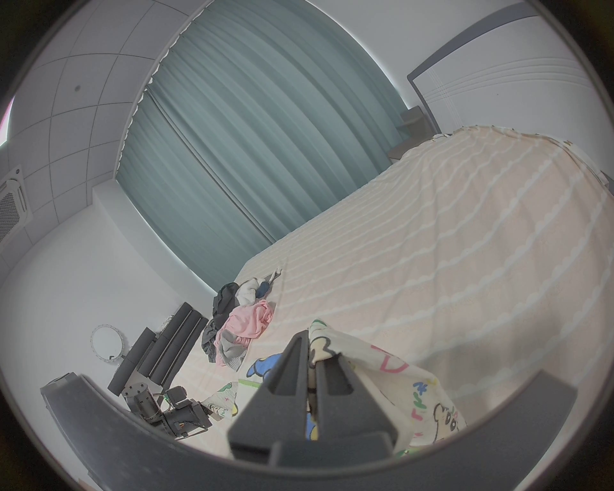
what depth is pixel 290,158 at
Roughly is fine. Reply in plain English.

Close to 1.30 metres.

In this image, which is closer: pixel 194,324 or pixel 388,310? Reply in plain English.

Pixel 388,310.

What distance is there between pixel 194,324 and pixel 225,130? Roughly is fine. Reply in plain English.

That's roughly 2.53 metres.

